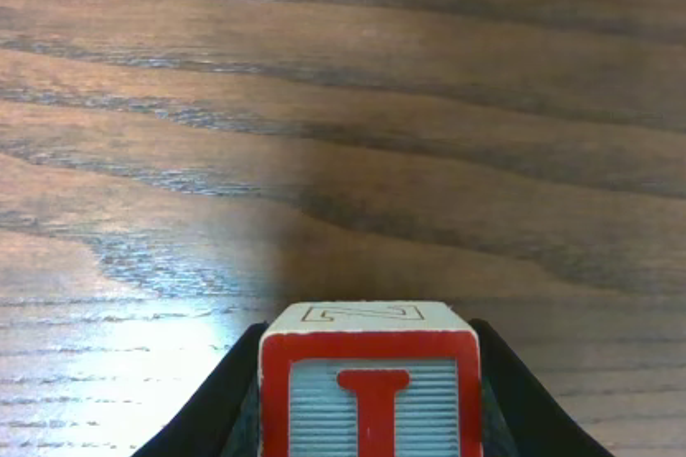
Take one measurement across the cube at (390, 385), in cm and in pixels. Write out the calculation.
True size ≈ 3.0 cm
Edges: (259, 385), (480, 385)
Apparent size = 480 − 259 = 221 px
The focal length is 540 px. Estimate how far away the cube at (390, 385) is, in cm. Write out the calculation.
Depth = focal length × true size ÷ apparent size = 540 × 3.0 ÷ 221 = 7.3 cm
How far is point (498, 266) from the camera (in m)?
0.111
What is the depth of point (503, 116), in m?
0.111
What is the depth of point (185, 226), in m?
0.110
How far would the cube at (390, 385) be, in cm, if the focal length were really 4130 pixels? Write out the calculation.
Depth = focal length × true size ÷ apparent size = 4130 × 3.0 ÷ 221 = 56.1 cm
